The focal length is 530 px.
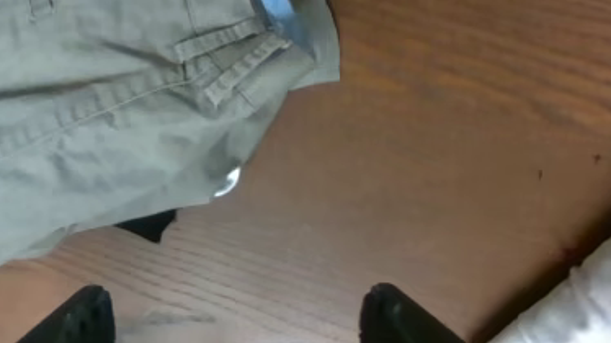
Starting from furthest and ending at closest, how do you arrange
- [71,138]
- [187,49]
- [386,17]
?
[386,17]
[187,49]
[71,138]

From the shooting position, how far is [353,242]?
1.253ft

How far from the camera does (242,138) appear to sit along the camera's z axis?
32.7 centimetres

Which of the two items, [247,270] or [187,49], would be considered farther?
[247,270]

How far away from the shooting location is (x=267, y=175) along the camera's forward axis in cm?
37.9

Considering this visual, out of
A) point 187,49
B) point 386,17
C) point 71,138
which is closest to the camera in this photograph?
point 71,138

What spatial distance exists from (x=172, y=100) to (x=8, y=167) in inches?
3.31

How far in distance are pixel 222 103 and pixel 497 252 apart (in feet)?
0.75

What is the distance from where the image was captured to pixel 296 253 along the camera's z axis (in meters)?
0.38

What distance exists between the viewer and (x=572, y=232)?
1.262 feet

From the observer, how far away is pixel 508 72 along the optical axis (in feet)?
1.25

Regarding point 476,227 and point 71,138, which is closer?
point 71,138

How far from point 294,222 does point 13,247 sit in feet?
0.61

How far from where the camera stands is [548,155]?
0.38 metres

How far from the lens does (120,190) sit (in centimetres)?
26.0

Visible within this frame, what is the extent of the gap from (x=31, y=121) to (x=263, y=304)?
8.28 inches

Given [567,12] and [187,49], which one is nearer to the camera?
[187,49]

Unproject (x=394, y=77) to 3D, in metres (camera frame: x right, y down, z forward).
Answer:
(0.061, -0.066, 0.378)

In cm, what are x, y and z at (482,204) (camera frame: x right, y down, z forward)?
(11.9, 2.2, 38.3)

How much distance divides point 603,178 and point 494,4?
13.9 centimetres

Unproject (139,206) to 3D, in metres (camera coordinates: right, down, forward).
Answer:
(-0.098, 0.021, 0.307)

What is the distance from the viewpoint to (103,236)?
0.38m

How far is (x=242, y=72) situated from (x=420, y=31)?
173 mm
